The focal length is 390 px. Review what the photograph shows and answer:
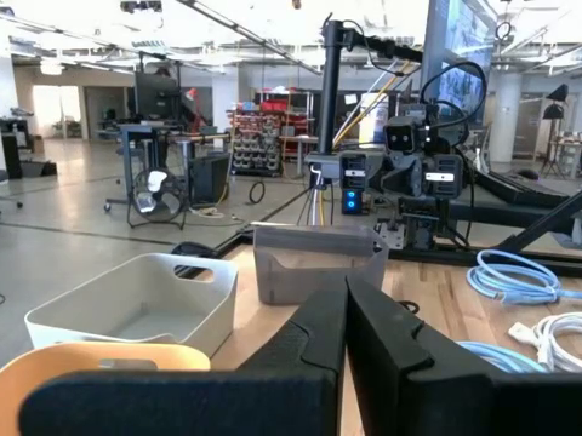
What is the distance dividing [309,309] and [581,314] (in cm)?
55.1

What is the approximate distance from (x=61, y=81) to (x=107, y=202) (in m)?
1.998

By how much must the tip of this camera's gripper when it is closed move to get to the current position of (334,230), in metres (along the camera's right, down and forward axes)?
(0.045, -0.002, 0.438)

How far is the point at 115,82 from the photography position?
14.684 ft

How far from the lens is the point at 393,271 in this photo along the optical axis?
596mm

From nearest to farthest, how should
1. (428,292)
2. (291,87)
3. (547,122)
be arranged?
(428,292), (547,122), (291,87)

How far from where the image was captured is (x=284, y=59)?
4.314 metres

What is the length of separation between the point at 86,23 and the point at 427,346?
5.128 m

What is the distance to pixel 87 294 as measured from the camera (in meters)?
0.423

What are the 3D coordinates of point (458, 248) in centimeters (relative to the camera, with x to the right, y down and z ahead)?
(30.4, 5.6, 69.5)

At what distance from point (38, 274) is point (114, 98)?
285.0 cm

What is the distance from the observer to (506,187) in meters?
0.997

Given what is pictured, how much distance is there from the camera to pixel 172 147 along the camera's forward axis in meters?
3.913

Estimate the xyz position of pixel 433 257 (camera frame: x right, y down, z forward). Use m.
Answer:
(0.243, 0.067, 0.656)

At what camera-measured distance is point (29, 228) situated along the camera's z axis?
2943 mm

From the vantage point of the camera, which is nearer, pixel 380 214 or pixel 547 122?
pixel 380 214

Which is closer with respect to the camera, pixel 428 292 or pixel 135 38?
pixel 428 292

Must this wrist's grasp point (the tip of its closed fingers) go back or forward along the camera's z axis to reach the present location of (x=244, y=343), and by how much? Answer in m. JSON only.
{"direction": "forward", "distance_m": 0.307}

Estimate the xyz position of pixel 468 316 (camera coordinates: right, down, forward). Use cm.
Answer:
(22.0, 12.2, 47.2)

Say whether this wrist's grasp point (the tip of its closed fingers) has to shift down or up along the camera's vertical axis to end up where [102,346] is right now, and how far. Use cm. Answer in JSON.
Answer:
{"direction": "down", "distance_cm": 7.6}

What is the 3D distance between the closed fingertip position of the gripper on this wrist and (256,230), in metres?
0.432

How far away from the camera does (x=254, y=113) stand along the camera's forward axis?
4246 mm

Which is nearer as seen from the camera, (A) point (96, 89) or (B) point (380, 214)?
(B) point (380, 214)

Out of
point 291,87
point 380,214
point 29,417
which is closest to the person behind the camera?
point 29,417

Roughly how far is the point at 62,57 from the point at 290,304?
4.949 m

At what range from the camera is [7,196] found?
12.025 ft

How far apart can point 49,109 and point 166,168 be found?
79.35 inches
